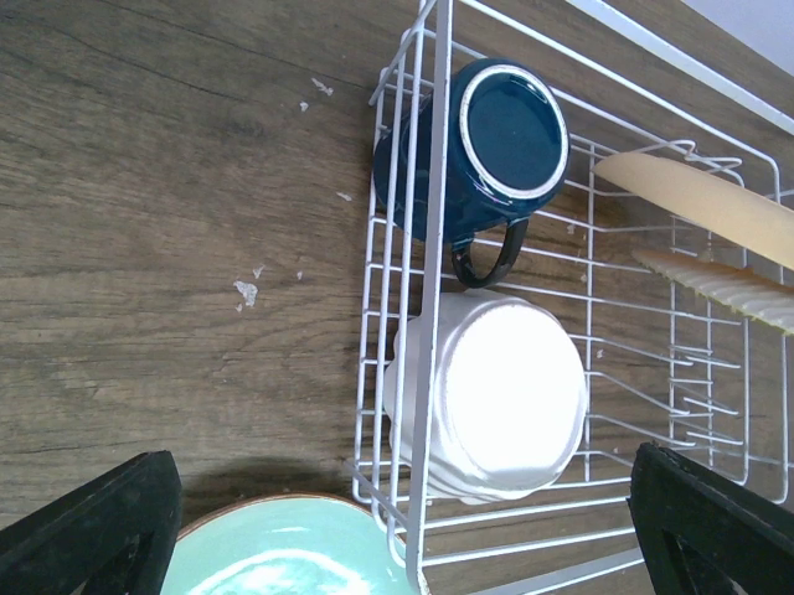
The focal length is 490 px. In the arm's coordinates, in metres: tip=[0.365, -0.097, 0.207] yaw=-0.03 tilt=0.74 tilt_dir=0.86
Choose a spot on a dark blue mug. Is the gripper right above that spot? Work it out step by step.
Dark blue mug: at (490, 149)
Where the gripper would land: (226, 402)
Error right in the image ≈ 0.105 m
Error up in the image ≈ 0.127 m
Image right, in the arm's axes = (cos(yaw), sin(yaw)) = (cos(-0.03), sin(-0.03)) = (1.000, -0.030)
Image up, in the arm's axes = (-sin(yaw), cos(yaw)) = (0.030, 1.000)
Move = error right · image right + error up · image up = 0.105 · (1.000, -0.030) + 0.127 · (0.030, 1.000) = (0.109, 0.124) m
Goal = tip + move = (0.365, -0.097) + (0.109, 0.124) = (0.474, 0.027) m
Distance to move = √(0.109² + 0.124²) = 0.165 m
Lined up (within 0.02 m)? 0.165 ≥ 0.02, so no
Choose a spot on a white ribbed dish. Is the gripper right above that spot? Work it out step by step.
White ribbed dish: at (496, 396)
Where the gripper would land: (226, 402)
Error right in the image ≈ 0.139 m
Error up in the image ≈ 0.001 m
Image right, in the arm's axes = (cos(yaw), sin(yaw)) = (cos(-0.03), sin(-0.03)) = (1.000, -0.030)
Image up, in the arm's axes = (-sin(yaw), cos(yaw)) = (0.030, 1.000)
Move = error right · image right + error up · image up = 0.139 · (1.000, -0.030) + 0.001 · (0.030, 1.000) = (0.139, -0.003) m
Goal = tip + move = (0.365, -0.097) + (0.139, -0.003) = (0.504, -0.100) m
Distance to move = √(0.139² + (-0.003)²) = 0.139 m
Lined up (within 0.02 m)? 0.139 ≥ 0.02, so no
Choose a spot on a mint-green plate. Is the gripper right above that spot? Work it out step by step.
Mint-green plate: at (290, 552)
Where the gripper would land: (226, 402)
Error right in the image ≈ 0.033 m
Error up in the image ≈ -0.081 m
Image right, in the arm's axes = (cos(yaw), sin(yaw)) = (cos(-0.03), sin(-0.03)) = (1.000, -0.030)
Image up, in the arm's axes = (-sin(yaw), cos(yaw)) = (0.030, 1.000)
Move = error right · image right + error up · image up = 0.033 · (1.000, -0.030) + (-0.081) · (0.030, 1.000) = (0.031, -0.082) m
Goal = tip + move = (0.365, -0.097) + (0.031, -0.082) = (0.396, -0.179) m
Distance to move = √(0.031² + (-0.082)²) = 0.088 m
Lined up (within 0.02 m)? 0.088 ≥ 0.02, so no
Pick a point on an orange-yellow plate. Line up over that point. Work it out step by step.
Orange-yellow plate: at (701, 205)
Where the gripper would land: (226, 402)
Error right in the image ≈ 0.266 m
Error up in the image ≈ 0.118 m
Image right, in the arm's axes = (cos(yaw), sin(yaw)) = (cos(-0.03), sin(-0.03)) = (1.000, -0.030)
Image up, in the arm's axes = (-sin(yaw), cos(yaw)) = (0.030, 1.000)
Move = error right · image right + error up · image up = 0.266 · (1.000, -0.030) + 0.118 · (0.030, 1.000) = (0.270, 0.110) m
Goal = tip + move = (0.365, -0.097) + (0.270, 0.110) = (0.635, 0.013) m
Distance to move = √(0.270² + 0.110²) = 0.292 m
Lined up already (within 0.02 m)? 0.292 ≥ 0.02, so no
